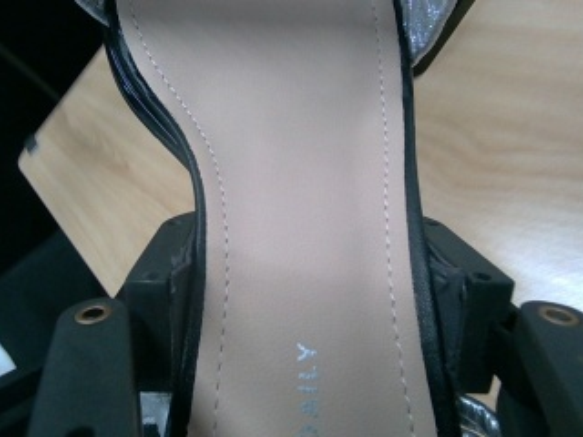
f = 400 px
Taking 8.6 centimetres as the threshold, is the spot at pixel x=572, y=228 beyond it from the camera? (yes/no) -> Yes
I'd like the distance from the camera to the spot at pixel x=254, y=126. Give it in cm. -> 8.5
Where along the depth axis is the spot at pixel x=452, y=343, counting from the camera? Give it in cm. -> 7.4
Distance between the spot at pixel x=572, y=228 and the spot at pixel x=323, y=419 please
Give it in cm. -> 17.8
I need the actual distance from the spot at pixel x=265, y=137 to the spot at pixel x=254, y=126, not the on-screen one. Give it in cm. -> 0.3
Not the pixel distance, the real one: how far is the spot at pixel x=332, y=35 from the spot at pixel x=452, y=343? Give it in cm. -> 6.7
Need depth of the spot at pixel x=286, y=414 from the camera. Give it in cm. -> 6.9
